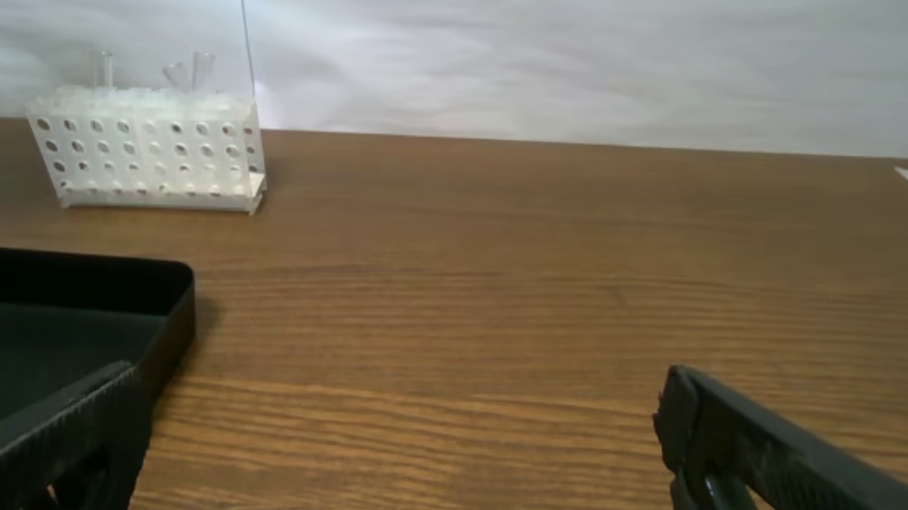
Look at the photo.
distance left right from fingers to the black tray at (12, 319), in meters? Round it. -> 0.26 meters to the left to line up with the black tray at (12, 319).
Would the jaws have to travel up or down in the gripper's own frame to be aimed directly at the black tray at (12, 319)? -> In the gripper's frame, pointing straight at the black tray at (12, 319) requires the gripper to move down.
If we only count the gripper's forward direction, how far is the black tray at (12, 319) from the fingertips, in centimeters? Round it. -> Looks like 20 centimeters.
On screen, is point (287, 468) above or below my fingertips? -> In the photo, point (287, 468) is below the fingertips.
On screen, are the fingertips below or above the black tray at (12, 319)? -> The fingertips appear below the black tray at (12, 319) in the image.
